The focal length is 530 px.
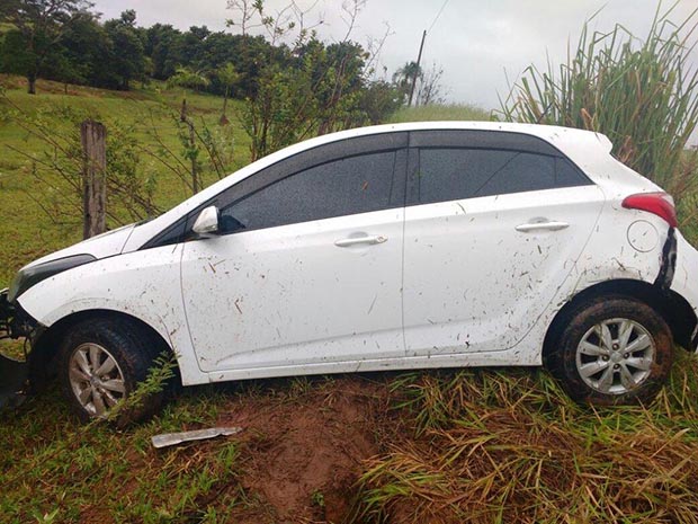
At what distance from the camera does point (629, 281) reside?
279 cm

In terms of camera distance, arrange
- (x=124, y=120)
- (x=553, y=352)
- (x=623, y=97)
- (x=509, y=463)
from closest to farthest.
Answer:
(x=509, y=463) → (x=553, y=352) → (x=623, y=97) → (x=124, y=120)

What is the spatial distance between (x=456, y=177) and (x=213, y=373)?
5.65ft

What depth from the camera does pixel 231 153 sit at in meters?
5.42

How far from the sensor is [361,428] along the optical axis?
2.86 metres

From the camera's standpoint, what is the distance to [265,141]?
5.41 m

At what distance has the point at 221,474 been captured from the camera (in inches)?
100

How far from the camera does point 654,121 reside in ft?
14.1

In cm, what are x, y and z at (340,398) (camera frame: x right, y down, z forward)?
(-5, 77, 301)

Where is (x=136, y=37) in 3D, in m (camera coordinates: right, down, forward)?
(-7.92, -8.37, 19.80)

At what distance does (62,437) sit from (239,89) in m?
3.72

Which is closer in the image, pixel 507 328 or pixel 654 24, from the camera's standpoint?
pixel 507 328

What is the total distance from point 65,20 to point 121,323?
82.5 feet

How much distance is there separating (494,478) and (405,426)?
0.59 metres

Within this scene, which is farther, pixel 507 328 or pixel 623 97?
pixel 623 97

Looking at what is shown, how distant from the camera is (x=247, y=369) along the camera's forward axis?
9.65 feet

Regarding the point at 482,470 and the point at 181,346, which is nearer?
the point at 482,470

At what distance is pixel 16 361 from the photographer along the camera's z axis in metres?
3.58

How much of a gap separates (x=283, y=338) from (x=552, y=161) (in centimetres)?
173

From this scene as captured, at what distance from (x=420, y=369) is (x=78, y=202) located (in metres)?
4.50

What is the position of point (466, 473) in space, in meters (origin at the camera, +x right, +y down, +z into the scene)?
(0.54, 0.98, 2.45)

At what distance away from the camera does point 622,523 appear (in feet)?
7.05

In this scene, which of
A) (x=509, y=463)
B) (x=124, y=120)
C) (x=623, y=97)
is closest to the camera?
(x=509, y=463)
